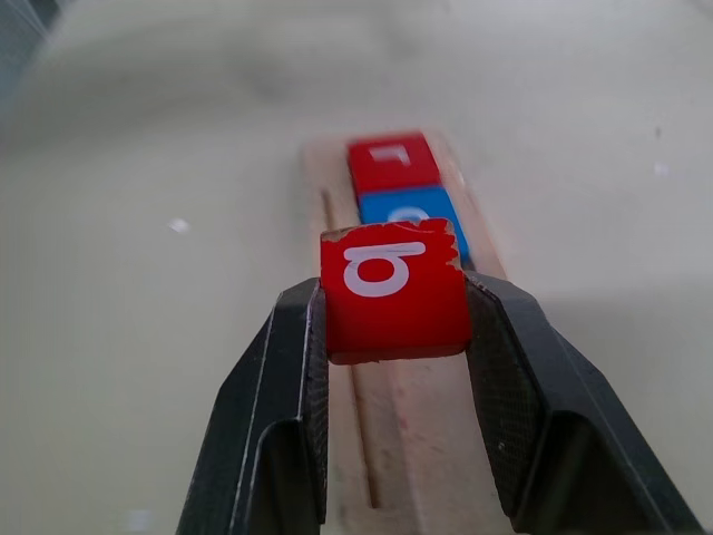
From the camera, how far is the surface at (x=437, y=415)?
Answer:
0.117 m
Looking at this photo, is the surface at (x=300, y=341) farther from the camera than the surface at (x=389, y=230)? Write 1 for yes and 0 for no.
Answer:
0
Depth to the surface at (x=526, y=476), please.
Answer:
0.063 m
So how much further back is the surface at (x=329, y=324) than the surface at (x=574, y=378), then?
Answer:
0.030 m
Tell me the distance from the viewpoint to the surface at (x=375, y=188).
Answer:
0.161 m
